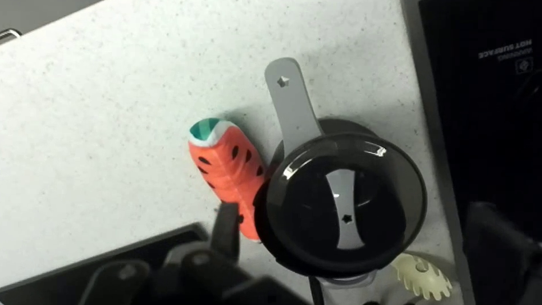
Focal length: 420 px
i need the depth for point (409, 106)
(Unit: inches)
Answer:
13.2
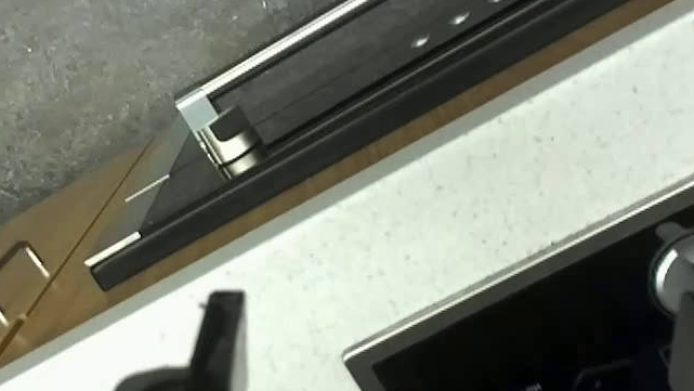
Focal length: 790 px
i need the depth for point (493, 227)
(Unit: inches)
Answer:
14.4
